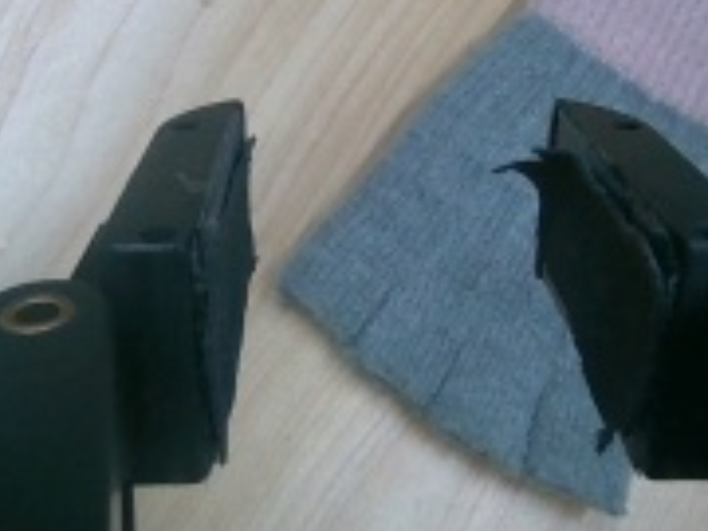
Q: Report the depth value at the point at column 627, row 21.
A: 22.5 centimetres.
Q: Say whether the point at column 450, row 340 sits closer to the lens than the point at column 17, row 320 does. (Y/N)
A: N.
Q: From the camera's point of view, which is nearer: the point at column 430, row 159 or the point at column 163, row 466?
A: The point at column 163, row 466.
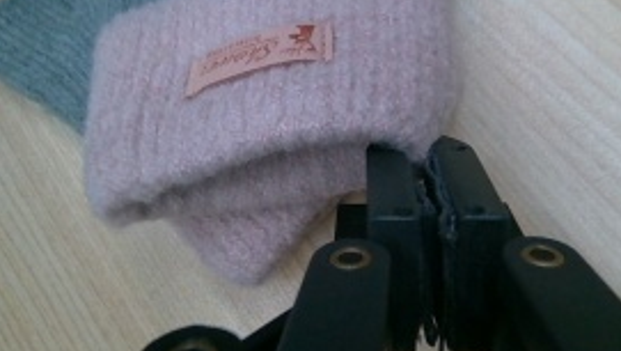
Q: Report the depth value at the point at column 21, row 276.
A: 14.8 centimetres.
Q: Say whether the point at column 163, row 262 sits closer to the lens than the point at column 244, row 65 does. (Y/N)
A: N.
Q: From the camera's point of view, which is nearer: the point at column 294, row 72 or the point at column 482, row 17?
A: The point at column 294, row 72.
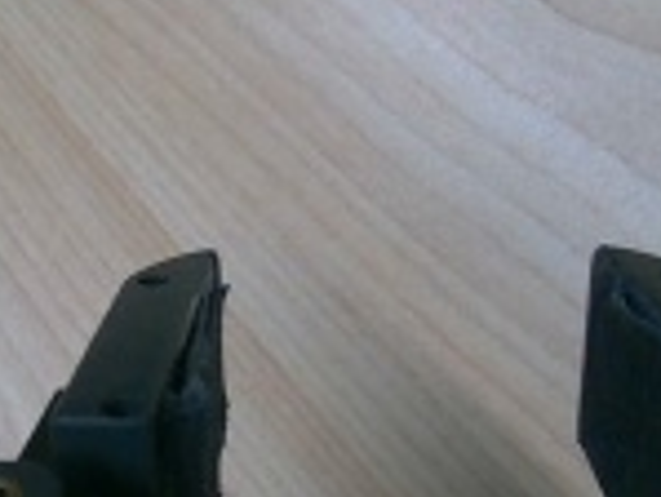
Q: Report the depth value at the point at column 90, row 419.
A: 6.9 centimetres.
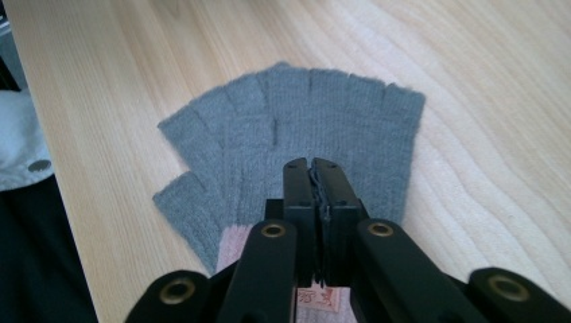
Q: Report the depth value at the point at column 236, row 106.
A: 18.4 centimetres.
